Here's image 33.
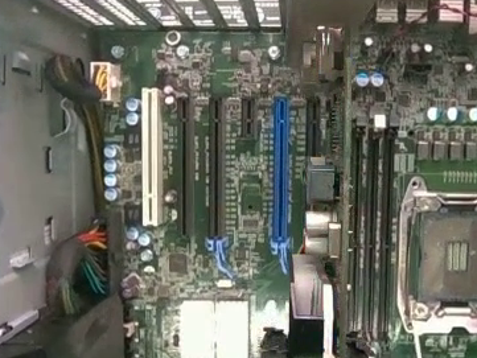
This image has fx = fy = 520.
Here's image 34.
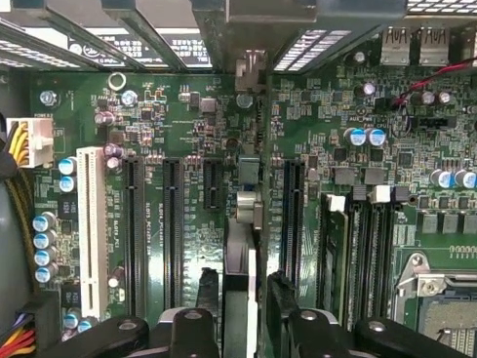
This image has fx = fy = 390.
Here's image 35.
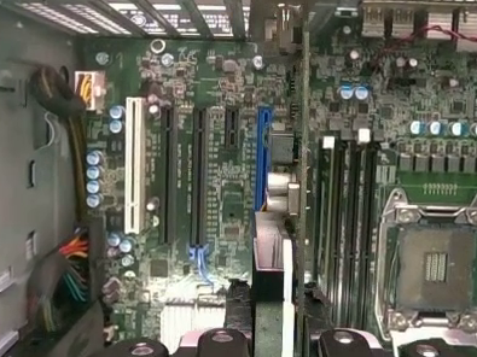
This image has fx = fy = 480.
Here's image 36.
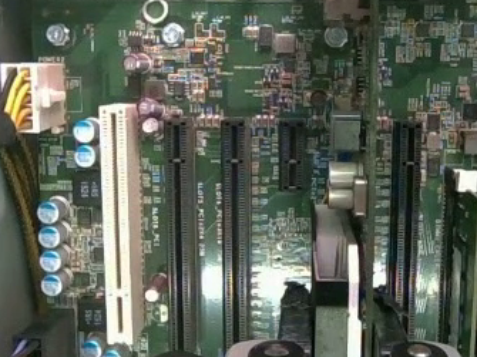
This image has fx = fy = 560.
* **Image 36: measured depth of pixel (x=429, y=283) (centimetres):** 20.4
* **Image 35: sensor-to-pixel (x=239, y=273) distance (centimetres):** 31.6
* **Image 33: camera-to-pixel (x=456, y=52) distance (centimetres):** 31.9
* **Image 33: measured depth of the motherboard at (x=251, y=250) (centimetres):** 33.9
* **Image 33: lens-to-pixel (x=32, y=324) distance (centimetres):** 26.5
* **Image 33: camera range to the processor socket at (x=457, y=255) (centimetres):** 32.4
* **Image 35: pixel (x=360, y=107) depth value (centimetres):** 29.9
